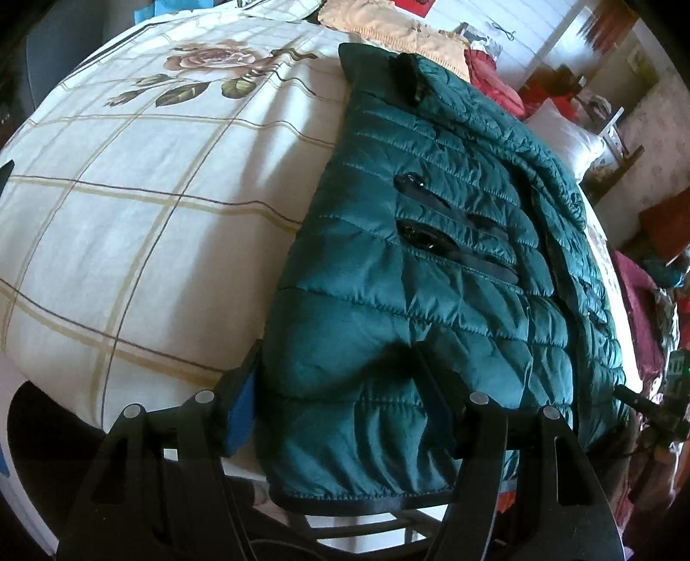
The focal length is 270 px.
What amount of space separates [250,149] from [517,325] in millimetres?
221

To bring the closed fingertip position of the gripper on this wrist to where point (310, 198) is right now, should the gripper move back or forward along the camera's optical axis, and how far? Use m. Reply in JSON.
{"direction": "forward", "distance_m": 0.039}

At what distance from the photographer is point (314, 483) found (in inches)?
3.09

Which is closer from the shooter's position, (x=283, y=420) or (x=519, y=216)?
(x=283, y=420)

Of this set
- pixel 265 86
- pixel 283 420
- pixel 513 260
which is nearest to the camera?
pixel 283 420

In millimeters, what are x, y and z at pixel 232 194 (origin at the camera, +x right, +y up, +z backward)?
(-69, 56, -153)

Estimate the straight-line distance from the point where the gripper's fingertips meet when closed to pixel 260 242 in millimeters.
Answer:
74

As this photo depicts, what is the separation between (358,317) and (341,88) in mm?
303

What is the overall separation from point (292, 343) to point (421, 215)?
0.113m

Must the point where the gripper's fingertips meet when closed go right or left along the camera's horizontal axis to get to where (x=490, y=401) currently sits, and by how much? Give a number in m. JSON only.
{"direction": "right", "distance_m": 0.048}

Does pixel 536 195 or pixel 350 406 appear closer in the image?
pixel 350 406

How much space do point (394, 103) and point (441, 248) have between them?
0.175 meters

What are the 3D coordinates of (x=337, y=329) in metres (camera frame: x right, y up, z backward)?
(-0.002, -0.019, -0.105)

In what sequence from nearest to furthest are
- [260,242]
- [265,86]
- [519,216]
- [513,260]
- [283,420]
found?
[283,420] → [260,242] → [513,260] → [519,216] → [265,86]

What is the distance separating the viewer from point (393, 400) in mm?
101

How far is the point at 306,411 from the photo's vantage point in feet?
0.291

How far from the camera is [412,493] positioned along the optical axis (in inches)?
3.43

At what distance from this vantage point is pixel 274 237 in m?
0.148

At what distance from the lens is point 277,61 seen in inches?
10.24

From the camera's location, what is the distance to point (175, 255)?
4.93 inches

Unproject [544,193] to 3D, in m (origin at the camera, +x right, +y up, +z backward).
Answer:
(0.290, 0.127, -0.281)

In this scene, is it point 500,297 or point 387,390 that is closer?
point 387,390

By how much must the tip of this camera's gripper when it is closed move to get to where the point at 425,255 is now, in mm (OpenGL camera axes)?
(47, 50, -11)

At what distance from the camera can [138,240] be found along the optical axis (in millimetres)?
120

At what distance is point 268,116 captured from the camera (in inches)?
7.80

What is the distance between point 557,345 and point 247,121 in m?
0.301

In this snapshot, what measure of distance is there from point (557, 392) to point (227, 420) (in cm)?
18.5
